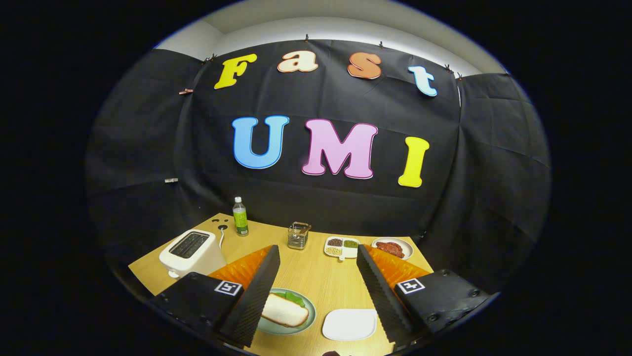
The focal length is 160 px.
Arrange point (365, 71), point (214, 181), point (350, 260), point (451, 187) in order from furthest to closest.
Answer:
1. point (214, 181)
2. point (451, 187)
3. point (365, 71)
4. point (350, 260)

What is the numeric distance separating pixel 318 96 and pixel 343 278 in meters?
0.905

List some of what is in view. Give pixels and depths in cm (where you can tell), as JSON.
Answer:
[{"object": "table", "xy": [316, 277], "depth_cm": 46.7}, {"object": "plate", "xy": [307, 324]}]

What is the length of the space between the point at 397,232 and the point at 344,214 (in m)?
0.348

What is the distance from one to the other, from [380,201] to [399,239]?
0.795 feet

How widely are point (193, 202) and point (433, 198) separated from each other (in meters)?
1.562

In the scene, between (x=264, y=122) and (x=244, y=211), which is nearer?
(x=244, y=211)

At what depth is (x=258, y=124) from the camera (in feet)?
2.467

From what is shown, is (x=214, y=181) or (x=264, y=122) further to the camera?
(x=214, y=181)

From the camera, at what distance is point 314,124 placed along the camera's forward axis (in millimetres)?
730

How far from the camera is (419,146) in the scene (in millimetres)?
706

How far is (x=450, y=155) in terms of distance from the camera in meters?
0.694

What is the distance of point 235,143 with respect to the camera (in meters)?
0.784

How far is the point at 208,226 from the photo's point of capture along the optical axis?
26.86 inches

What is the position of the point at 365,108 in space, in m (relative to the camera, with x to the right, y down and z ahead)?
(0.223, -0.429, 0.689)

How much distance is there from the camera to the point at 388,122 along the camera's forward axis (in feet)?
2.283

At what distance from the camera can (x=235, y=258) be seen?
0.503 meters

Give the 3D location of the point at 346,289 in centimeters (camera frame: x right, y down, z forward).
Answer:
(8.3, 38.1, 40.5)
